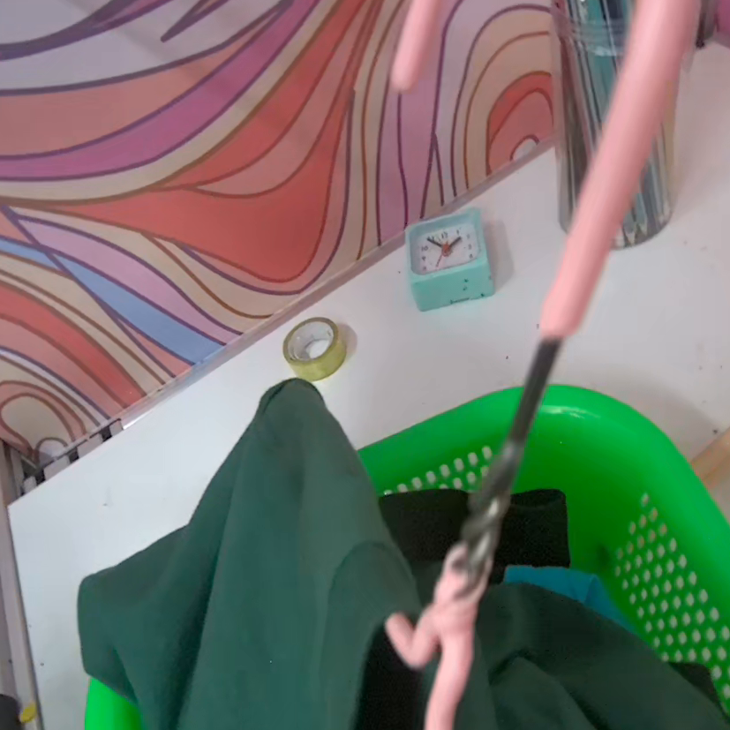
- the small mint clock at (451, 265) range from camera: 42.7 centimeters
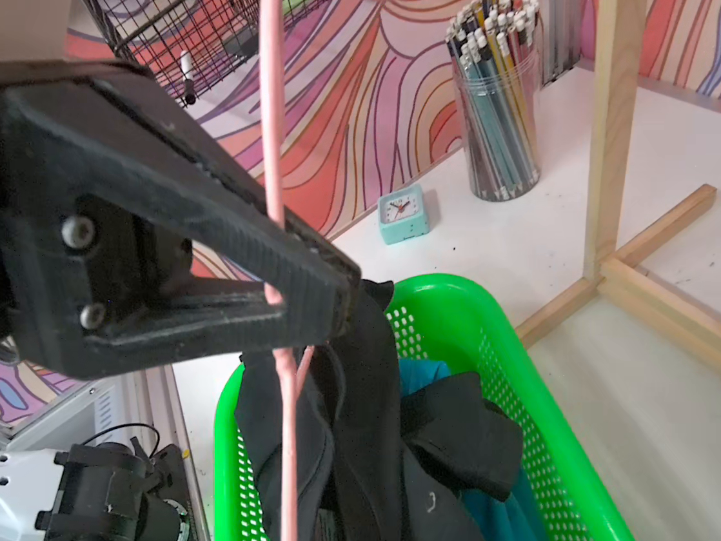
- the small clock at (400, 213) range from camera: 55.9 centimeters
